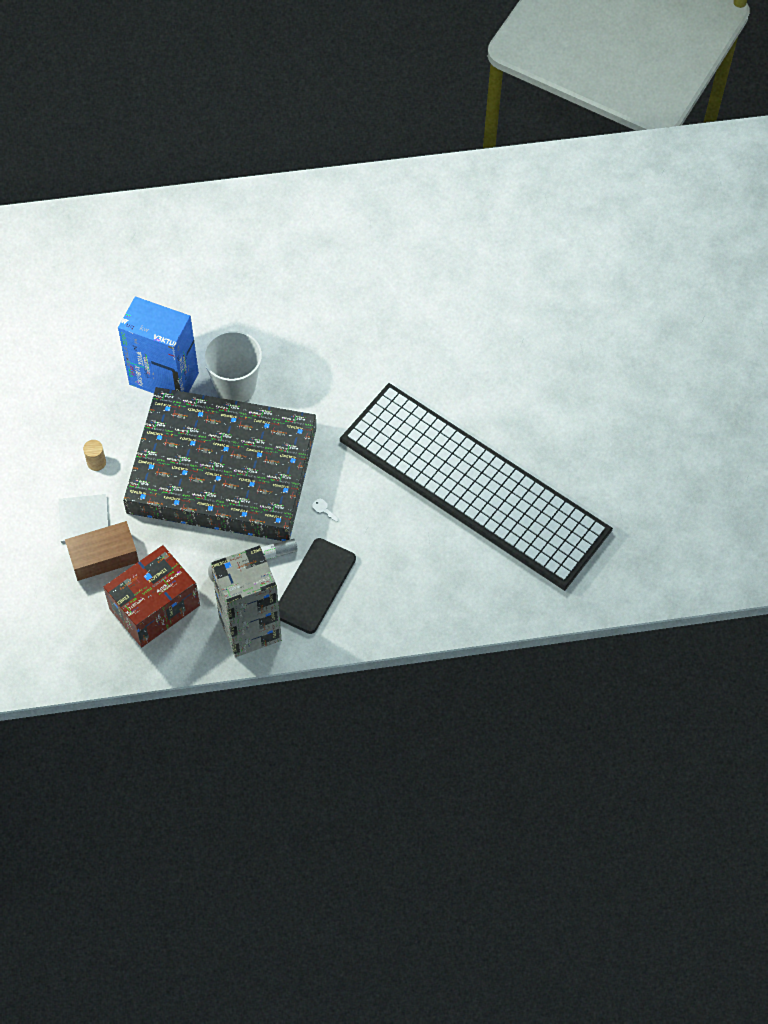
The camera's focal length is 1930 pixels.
3D distance between the battery at (x=280, y=549) and the block at (x=102, y=550): 0.27 m
depth of the block at (x=102, y=550): 2.92 m
range to the cup at (x=233, y=364): 3.11 m
the box at (x=247, y=601) distance from lens: 2.74 m
the battery at (x=280, y=549) depth value: 2.95 m
the spot at pixel (x=434, y=889) distance from lens: 3.67 m
